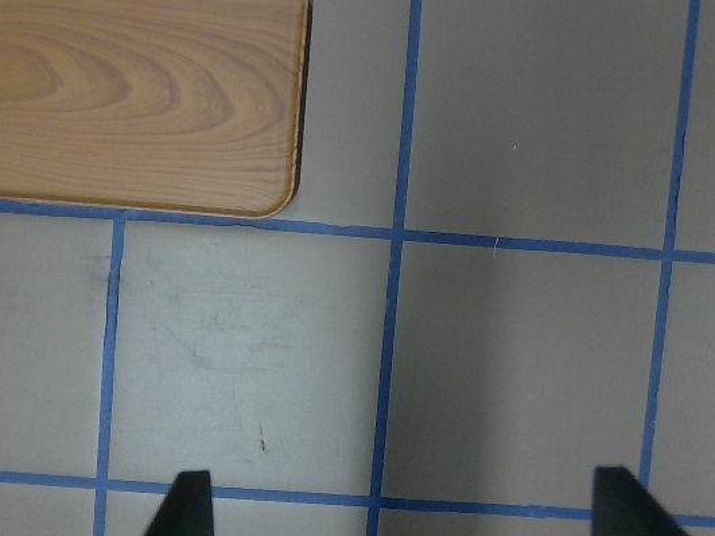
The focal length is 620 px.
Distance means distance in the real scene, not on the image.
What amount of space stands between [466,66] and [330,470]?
14.72 inches

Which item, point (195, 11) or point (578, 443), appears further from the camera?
point (578, 443)

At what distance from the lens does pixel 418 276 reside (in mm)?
547

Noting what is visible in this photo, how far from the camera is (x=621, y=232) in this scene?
0.551 metres

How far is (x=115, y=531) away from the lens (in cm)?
55.2

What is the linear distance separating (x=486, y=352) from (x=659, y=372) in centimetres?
15.6

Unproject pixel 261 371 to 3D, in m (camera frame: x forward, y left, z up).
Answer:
(0.548, 0.084, -0.090)

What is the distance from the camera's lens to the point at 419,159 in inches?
21.30

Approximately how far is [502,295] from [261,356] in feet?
0.717

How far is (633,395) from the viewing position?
56.1cm

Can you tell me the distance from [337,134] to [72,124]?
227 mm

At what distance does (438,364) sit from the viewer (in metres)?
0.553

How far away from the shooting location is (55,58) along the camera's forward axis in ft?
1.716

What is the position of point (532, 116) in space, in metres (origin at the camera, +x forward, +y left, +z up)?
(0.542, -0.153, 0.132)

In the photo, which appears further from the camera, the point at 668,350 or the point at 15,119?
the point at 668,350

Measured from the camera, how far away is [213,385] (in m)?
0.547

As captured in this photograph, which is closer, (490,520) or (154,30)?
(154,30)

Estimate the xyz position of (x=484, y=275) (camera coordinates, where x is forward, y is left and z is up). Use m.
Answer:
(0.549, -0.111, -0.006)

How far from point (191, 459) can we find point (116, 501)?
0.076 meters

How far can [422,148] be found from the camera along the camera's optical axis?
0.541 m

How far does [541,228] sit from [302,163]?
0.217 m
